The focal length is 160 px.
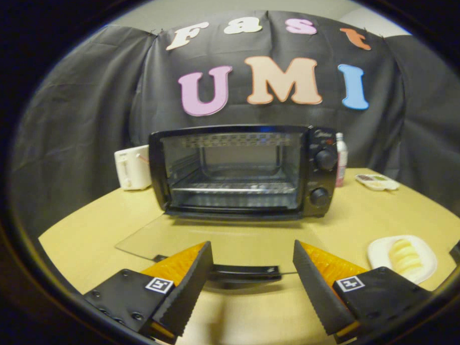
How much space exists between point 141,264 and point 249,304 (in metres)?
0.18

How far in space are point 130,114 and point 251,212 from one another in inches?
38.67

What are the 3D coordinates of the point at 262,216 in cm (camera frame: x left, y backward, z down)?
(-5.8, -28.5, 9.2)

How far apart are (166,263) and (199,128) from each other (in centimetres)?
23.0

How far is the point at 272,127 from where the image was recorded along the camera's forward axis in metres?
0.25

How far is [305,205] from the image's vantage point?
0.27 meters

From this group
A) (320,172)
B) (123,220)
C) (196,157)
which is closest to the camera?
(320,172)

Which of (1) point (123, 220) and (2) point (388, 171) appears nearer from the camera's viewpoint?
(1) point (123, 220)

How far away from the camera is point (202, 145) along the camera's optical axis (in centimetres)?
34.0

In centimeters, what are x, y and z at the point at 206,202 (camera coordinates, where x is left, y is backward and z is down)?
(4.9, -33.3, 6.9)

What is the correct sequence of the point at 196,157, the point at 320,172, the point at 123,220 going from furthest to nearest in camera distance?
the point at 196,157, the point at 123,220, the point at 320,172

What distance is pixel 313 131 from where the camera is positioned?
0.23 m

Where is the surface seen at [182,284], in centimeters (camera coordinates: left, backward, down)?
(3.1, -7.2, 7.3)

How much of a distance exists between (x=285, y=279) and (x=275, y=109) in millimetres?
718

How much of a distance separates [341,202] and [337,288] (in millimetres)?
384

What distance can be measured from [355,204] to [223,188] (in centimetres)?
34.2

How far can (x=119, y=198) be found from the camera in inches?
18.21

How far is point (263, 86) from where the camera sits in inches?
25.41

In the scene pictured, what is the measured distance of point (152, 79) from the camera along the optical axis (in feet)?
2.52

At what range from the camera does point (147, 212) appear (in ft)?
1.21

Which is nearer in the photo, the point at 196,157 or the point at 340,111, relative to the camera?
the point at 196,157

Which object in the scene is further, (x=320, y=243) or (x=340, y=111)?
(x=340, y=111)

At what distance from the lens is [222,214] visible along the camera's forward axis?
30.4 cm
